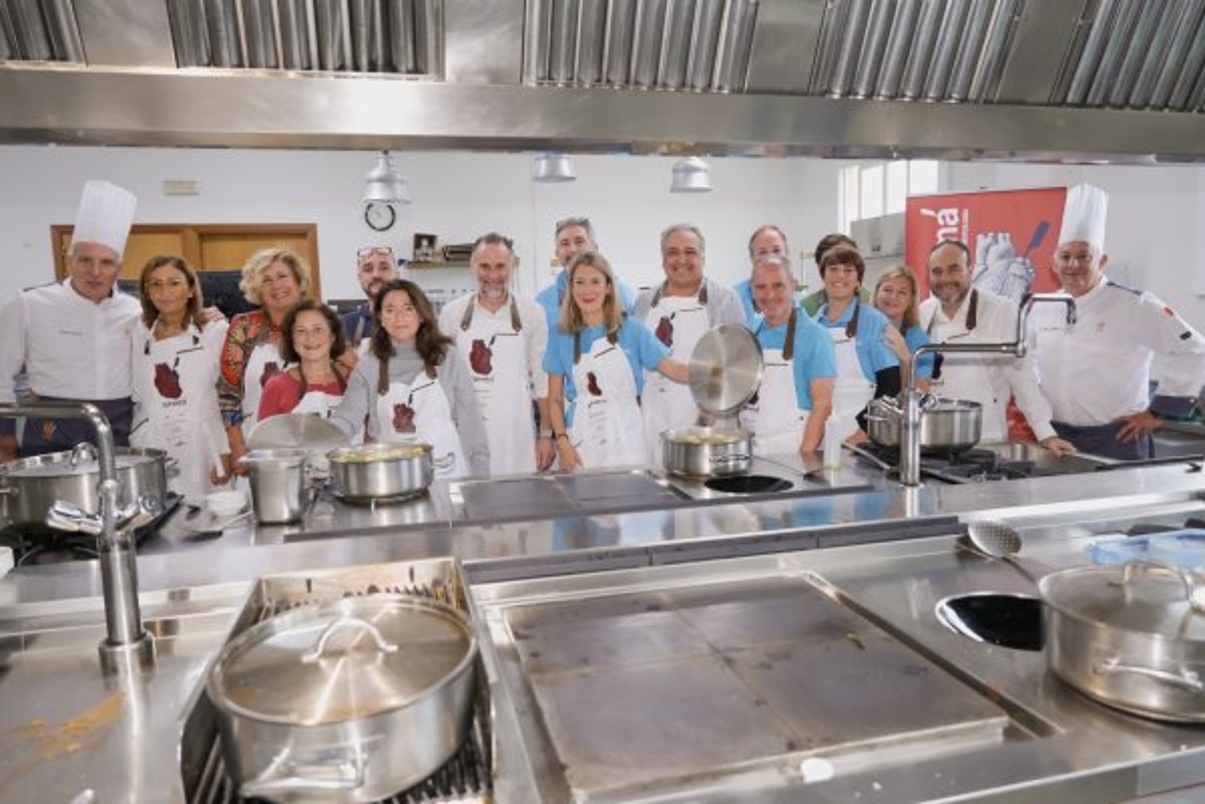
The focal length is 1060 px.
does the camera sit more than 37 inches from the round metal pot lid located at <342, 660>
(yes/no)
Yes.
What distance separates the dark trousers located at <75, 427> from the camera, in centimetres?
The camera is 381.9 centimetres from the dark trousers located at <75, 427>.
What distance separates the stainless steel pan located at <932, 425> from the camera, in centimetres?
I'd say 319.0 centimetres.
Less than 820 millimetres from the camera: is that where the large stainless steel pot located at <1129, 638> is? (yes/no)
No.
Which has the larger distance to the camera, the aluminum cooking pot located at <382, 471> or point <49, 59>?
My answer is the aluminum cooking pot located at <382, 471>.
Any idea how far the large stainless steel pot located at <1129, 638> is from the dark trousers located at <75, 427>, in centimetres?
Somewhere around 346.0 centimetres.
